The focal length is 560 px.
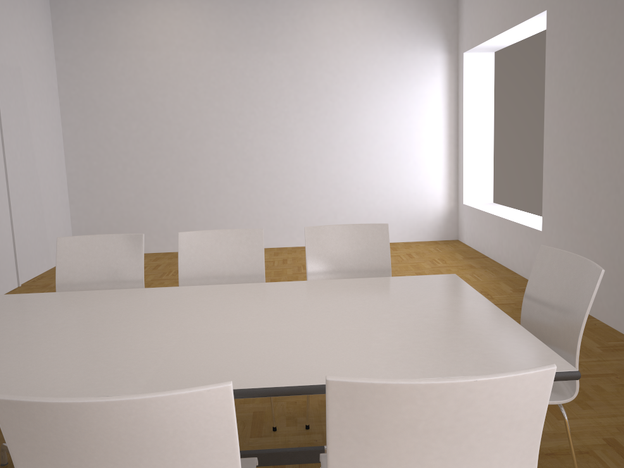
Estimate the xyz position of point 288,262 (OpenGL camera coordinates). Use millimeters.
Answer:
(-281, -333, -6658)

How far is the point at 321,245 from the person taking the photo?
314 cm

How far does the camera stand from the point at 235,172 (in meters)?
7.42

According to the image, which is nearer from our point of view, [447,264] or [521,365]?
[521,365]

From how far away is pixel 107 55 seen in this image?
712cm

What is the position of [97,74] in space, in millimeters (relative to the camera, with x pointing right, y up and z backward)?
(-2747, 2036, -7151)

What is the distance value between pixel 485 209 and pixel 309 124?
2.49 m

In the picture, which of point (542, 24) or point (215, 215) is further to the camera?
point (215, 215)

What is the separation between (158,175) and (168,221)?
24.3 inches

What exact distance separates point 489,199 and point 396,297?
540 centimetres

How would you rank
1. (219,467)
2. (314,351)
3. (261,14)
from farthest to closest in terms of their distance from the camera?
1. (261,14)
2. (314,351)
3. (219,467)

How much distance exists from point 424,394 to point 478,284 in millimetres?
4450

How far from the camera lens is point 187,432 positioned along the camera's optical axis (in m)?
1.15

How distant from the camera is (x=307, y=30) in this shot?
23.5 ft

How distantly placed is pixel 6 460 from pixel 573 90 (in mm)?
4466

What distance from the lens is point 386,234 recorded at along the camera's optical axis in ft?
10.3

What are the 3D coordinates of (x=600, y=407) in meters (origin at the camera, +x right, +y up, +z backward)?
(1.48, -0.89, -2.88)

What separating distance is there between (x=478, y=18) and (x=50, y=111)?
528 cm

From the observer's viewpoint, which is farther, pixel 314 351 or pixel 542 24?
pixel 542 24

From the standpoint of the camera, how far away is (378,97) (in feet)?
24.1

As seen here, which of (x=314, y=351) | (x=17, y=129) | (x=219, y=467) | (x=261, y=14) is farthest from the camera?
(x=261, y=14)

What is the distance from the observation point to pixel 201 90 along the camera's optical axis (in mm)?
7235

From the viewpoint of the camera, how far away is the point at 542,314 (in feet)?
7.50
